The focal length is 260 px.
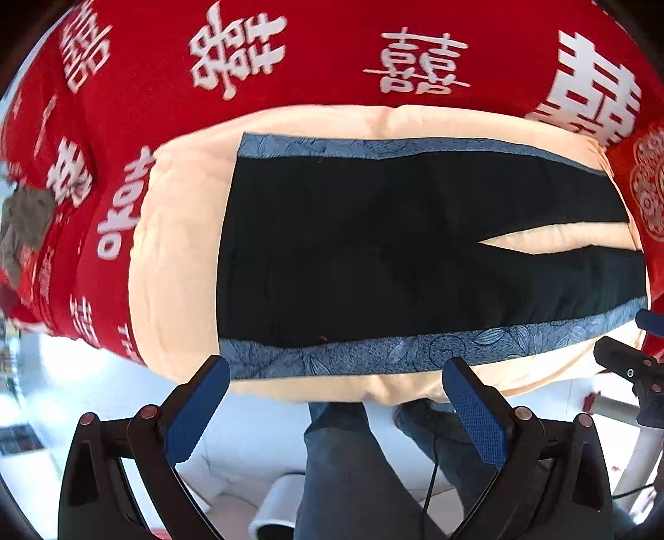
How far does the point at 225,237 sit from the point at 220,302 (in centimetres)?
9.2

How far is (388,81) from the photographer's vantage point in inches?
14.81

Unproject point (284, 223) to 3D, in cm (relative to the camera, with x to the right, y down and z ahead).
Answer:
(-7.0, -8.2, 35.0)

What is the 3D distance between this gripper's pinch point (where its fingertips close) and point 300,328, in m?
0.20

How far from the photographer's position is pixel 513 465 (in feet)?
0.14

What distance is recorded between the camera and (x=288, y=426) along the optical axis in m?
0.79

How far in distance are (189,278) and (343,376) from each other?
0.29m

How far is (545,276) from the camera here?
278 mm

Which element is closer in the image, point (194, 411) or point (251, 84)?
point (194, 411)

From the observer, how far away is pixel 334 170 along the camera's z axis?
0.38 m

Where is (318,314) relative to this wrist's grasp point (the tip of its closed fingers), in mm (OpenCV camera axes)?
(-19, 8, 196)

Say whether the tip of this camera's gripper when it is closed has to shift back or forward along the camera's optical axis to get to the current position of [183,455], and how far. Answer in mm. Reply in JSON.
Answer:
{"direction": "back", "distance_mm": 68}

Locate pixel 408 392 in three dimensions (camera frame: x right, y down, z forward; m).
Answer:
(0.115, 0.171, 0.357)

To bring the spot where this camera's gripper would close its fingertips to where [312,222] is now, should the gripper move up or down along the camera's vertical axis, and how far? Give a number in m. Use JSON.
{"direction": "up", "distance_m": 0.119}

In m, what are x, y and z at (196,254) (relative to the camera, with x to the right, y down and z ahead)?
(-0.225, -0.046, 0.375)

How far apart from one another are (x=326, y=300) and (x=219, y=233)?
0.21 m

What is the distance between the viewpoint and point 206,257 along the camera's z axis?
37.3cm

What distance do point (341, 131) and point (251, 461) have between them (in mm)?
1108

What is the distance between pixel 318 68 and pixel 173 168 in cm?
36.2

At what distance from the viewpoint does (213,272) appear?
368 mm

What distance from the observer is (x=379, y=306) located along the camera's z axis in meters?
0.32

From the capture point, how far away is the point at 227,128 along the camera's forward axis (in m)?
0.44

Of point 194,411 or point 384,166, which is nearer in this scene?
point 194,411

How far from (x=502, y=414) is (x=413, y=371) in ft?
0.89
